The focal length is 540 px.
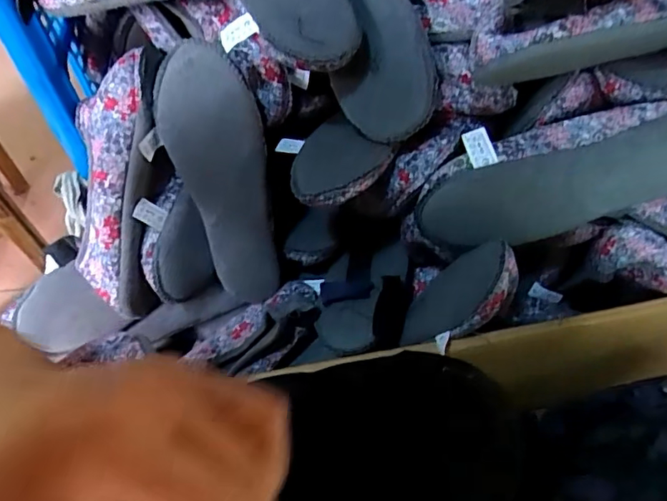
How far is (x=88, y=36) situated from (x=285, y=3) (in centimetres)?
24.9

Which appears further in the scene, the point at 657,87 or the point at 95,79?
the point at 95,79

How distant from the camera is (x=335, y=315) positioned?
55.1 centimetres

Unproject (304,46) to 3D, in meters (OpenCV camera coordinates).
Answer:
(-0.022, -0.155, 0.408)

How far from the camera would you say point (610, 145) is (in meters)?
0.436

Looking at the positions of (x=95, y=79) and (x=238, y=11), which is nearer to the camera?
(x=238, y=11)

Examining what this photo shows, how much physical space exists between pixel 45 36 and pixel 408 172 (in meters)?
0.359

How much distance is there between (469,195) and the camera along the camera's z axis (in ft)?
1.515

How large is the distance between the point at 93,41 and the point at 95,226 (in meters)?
0.202

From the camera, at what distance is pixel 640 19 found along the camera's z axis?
40.9cm

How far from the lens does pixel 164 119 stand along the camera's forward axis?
47.3 centimetres

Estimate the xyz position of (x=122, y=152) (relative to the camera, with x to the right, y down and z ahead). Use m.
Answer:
(-0.187, -0.087, 0.475)

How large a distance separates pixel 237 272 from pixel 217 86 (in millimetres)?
185

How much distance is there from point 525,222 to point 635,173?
0.093 meters

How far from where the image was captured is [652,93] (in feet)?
1.478

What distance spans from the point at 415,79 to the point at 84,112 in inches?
12.63

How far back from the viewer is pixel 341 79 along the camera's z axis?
18.85 inches

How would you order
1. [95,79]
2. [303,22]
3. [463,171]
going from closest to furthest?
[303,22] → [463,171] → [95,79]

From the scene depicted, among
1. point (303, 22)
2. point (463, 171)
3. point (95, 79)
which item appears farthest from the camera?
point (95, 79)

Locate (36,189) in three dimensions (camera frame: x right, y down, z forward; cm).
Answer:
(-53.3, -11.0, 96.1)

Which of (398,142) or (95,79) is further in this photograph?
(95,79)

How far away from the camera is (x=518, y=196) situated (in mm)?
458

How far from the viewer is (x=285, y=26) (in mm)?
418
